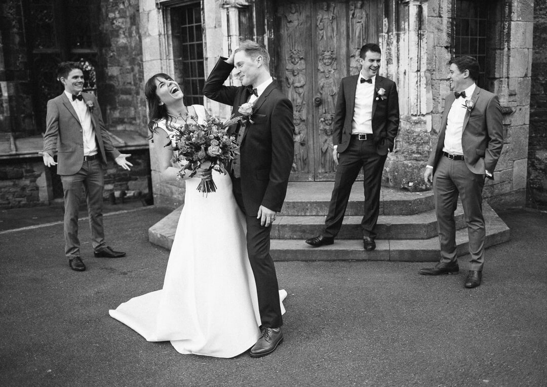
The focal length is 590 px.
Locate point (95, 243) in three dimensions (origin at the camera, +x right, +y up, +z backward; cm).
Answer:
(-210, -59, -696)

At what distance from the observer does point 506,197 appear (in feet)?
29.5

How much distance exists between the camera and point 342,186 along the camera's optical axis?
6527 millimetres

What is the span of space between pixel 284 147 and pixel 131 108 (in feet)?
26.0

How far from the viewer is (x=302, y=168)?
869cm

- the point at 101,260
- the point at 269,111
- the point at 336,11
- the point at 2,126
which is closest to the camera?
the point at 269,111

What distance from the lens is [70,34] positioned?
11.3 metres

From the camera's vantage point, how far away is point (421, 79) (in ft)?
24.8

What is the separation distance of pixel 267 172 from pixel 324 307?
158cm

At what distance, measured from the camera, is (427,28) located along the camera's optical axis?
7.61 meters

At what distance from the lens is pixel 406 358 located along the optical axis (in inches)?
166

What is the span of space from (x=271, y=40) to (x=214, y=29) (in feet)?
2.87

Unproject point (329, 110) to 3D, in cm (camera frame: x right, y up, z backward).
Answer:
(80, 119, -839)

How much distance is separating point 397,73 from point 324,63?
1111mm

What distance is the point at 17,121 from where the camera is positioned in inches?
426

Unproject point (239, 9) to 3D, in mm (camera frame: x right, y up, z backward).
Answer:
(-458, 2494, -8008)

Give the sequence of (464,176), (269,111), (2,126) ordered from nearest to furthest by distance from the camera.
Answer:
(269,111), (464,176), (2,126)

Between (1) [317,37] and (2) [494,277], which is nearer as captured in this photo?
(2) [494,277]

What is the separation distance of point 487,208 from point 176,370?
536cm

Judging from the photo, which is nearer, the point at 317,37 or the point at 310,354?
the point at 310,354

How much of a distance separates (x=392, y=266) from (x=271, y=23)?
12.9 ft

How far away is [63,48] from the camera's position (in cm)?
1121
